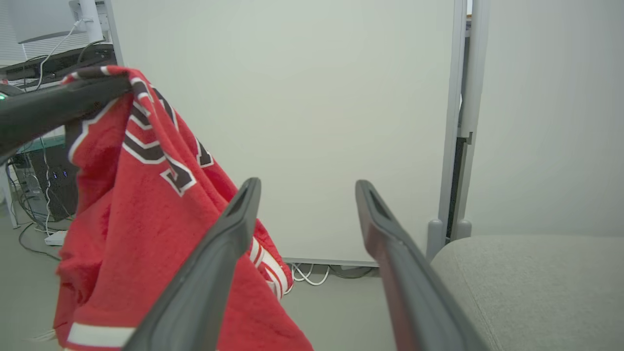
- closer to camera: the surface at <355, 22> or the surface at <241, 71>?
A: the surface at <355, 22> B: the surface at <241, 71>
- A
- Work out how far the surface at <558, 28> is from the camera's viewpoint.
A: 258 mm B: 515 mm
- B
- What's the z-distance of the surface at <438, 223> from the camera?
A: 724 mm B: 1016 mm
- A
- How far is it from the surface at <520, 130> over to the surface at <241, 71>?
A: 1484 mm B: 773 mm
- B
- Estimate the distance between the camera and the surface at <520, 130>.
A: 2293 mm B: 1177 mm C: 604 mm
- C
- In this picture, how far from the camera is the surface at <300, 185>?
A: 767 mm B: 470 mm C: 287 mm D: 176 mm
- A
- Find the distance between the surface at <267, 136> and the camera.
A: 733 mm B: 1369 mm C: 2558 mm D: 4778 mm
- A
